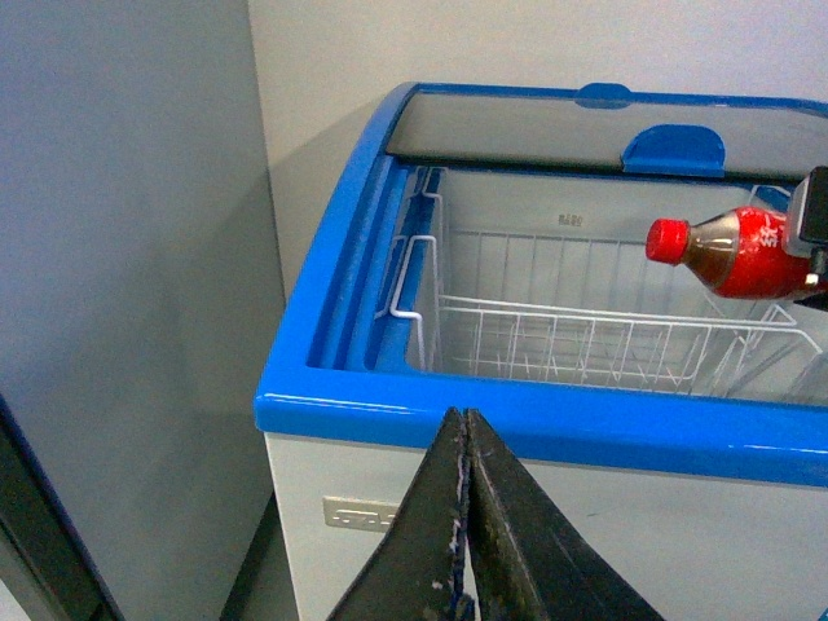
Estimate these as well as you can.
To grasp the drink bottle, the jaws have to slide right.
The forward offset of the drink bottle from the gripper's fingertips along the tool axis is 0.224 m.
